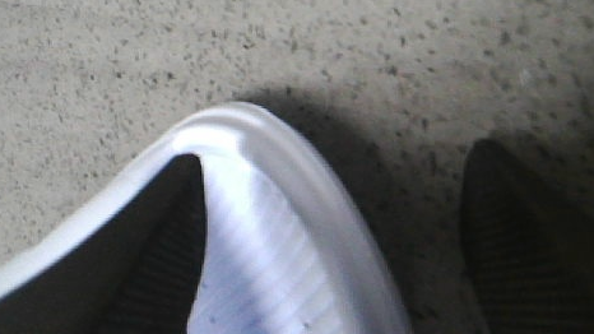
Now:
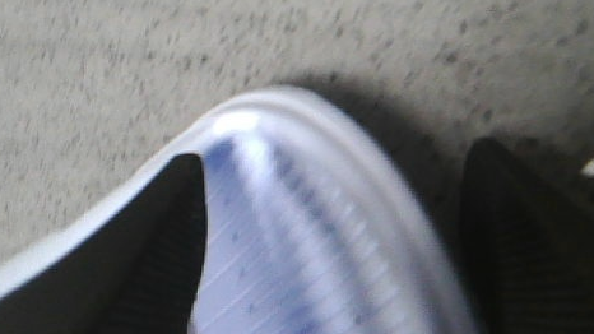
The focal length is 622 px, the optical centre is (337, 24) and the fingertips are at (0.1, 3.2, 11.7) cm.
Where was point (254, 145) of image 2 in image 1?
[215, 160]
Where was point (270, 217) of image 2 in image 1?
[229, 228]
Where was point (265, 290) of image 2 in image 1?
[225, 300]
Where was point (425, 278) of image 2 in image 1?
[356, 284]
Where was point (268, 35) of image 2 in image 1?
[228, 51]
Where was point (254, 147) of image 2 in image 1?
[215, 161]
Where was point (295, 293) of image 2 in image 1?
[251, 303]
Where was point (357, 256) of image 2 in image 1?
[302, 267]
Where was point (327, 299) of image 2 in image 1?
[279, 308]
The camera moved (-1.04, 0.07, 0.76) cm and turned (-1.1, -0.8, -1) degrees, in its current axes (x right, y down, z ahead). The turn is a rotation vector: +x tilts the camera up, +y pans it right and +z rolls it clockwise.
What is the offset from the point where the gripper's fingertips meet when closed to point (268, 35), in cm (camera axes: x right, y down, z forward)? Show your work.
In image 1: (228, 51)
Lens distortion: small
Without the rotation = (228, 51) rotated by (1.1, 0.8, 1) degrees = (237, 37)
Disparity in x = 237 - 268 = -31 px
Pixels from centre = 237 - 337 = -100 px
Depth = (focal length · move right - pixels from centre · move ahead) / disparity = (622 · (-1.04) - (-100) · 0.76) / (-31) = (-646.88 - (-76)) / (-31) = -570.88 / (-31) = 18.4 cm
Right of the camera = (x - centre x) · depth / focal length = (268 - 337) · 18.4 / 622 = -2.0 cm
Down from the camera = (y - centre y) · depth / focal length = (35 - 24) · 18.4 / 622 = 0.3 cm
Offset = (right, down, depth) - fingertips = (-2.0, 0.3, 18.4) - (0.1, 3.2, 11.7) = (-2.1, -2.9, 6.7) cm
Between the fingers? no
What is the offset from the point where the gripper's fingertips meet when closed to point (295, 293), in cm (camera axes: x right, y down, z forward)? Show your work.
In image 1: (251, 303)
Lens distortion: small
Without the rotation = (251, 303) rotated by (1.1, 0.8, 1) degrees = (256, 287)
Disparity in x = 256 - 295 = -39 px
Pixels from centre = 256 - 337 = -81 px
Depth = (focal length · move right - pixels from centre · move ahead) / disparity = (622 · (-1.04) - (-81) · 0.76) / (-39) = (-646.88 - (-61.56)) / (-39) = -585.32 / (-39) = 15.0 cm
Right of the camera = (x - centre x) · depth / focal length = (295 - 337) · 15.0 / 622 = -1.0 cm
Down from the camera = (y - centre y) · depth / focal length = (293 - 24) · 15.0 / 622 = 6.5 cm
Offset = (right, down, depth) - fingertips = (-1.0, 6.5, 15.0) - (0.1, 3.2, 11.7) = (-1.1, 3.3, 3.3) cm
Between the fingers? no
